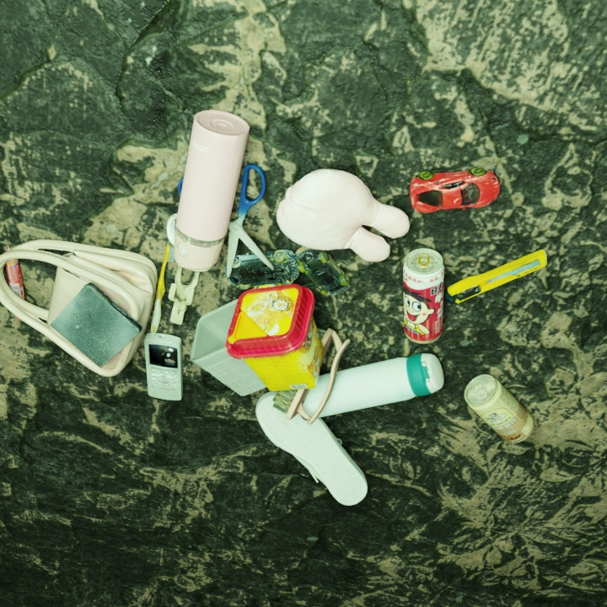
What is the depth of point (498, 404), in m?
1.16
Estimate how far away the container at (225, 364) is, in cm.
114.6
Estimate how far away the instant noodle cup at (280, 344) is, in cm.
106.0
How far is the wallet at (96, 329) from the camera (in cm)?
107.6
